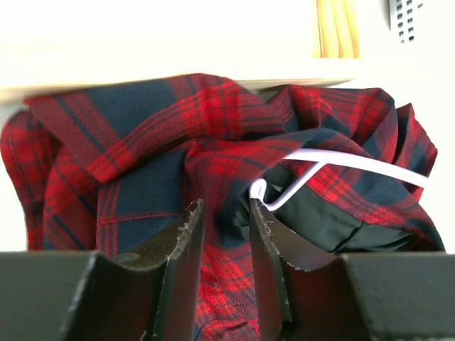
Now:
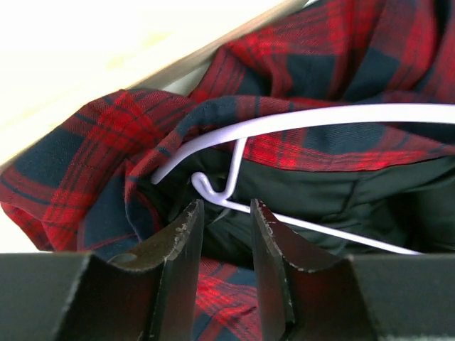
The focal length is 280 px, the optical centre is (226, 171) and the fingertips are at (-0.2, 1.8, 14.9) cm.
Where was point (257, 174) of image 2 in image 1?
[304, 197]
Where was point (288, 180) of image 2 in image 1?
[323, 210]
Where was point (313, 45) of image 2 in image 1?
[341, 116]
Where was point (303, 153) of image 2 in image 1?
[348, 192]
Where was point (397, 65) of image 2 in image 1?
[380, 155]
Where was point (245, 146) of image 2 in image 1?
[316, 171]
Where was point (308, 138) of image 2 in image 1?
[358, 181]
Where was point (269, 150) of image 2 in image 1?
[325, 181]
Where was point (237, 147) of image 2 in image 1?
[312, 169]
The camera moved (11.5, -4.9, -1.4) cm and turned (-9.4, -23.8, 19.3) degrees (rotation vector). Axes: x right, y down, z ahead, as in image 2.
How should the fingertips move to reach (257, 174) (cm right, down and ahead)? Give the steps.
Same point in image 1: (304, 197)
Lens distortion: small
Without the rotation = (304, 197) rotated by (9.4, 23.8, -19.3) degrees = (452, 94)
Shift in x = 452 - 257 = 195 px
Pixels from centre = 452 - 226 = 226 px
Depth = (focal length · move right - pixels from centre · move ahead) / shift = (280 · 11.5 - 226 · (-1.4)) / 195 = (3220 - (-316.4)) / 195 = 3536.4 / 195 = 18.1 cm
Right of the camera = (x - centre x) · depth / focal length = (257 - 226) · 18.1 / 280 = 2.0 cm
Down from the camera = (y - centre y) · depth / focal length = (174 - 171) · 18.1 / 280 = 0.2 cm
From the fingertips = (right, down, depth) - fingertips = (2.0, 0.2, 18.1) - (-0.2, 1.8, 14.9) = (2.2, -1.6, 3.2) cm
Would closing now pinch that exact spot? no
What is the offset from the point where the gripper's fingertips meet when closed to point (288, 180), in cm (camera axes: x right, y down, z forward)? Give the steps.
Same point in image 1: (323, 210)
Lens distortion: small
Without the rotation = (323, 210) rotated by (9.4, 23.8, -19.3) degrees = (486, 101)
Shift in x = 486 - 288 = 198 px
Pixels from centre = 486 - 226 = 260 px
Depth = (focal length · move right - pixels from centre · move ahead) / shift = (280 · 11.5 - 260 · (-1.4)) / 198 = (3220 - (-364)) / 198 = 3584 / 198 = 18.1 cm
Right of the camera = (x - centre x) · depth / focal length = (288 - 226) · 18.1 / 280 = 4.0 cm
Down from the camera = (y - centre y) · depth / focal length = (180 - 171) · 18.1 / 280 = 0.6 cm
From the fingertips = (right, down, depth) - fingertips = (4.0, 0.6, 18.1) - (-0.2, 1.8, 14.9) = (4.2, -1.2, 3.2) cm
Would closing now pinch that exact spot? no
